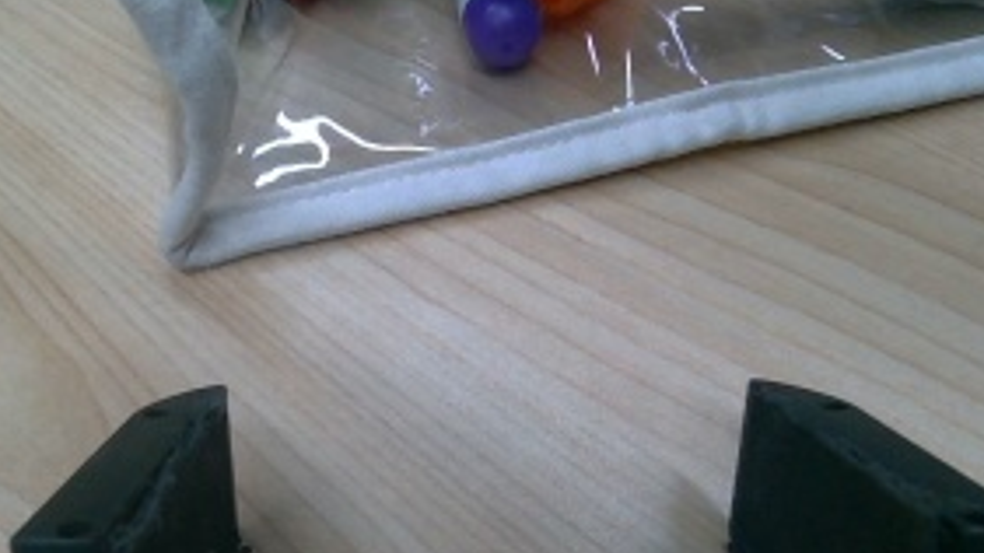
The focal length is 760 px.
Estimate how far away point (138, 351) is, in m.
0.121
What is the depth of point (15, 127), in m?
0.146
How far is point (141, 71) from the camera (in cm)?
15.4
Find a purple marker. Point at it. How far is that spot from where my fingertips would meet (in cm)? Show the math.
Where the fingertips would meet: at (483, 423), depth ~ 11.2 cm
Purple marker: at (499, 1), depth ~ 14.2 cm
Ahead = object depth - fingertip depth = 14.2 - 11.2 = 3.0 cm
Right of the fingertips ~ 0.5 cm
Down from the fingertips ~ -7.7 cm
Straight-line distance = sqrt(ahead**2 + right**2 + down**2) = sqrt(3.0**2 + 0.5**2 + (-7.7)**2) = 8.3 cm
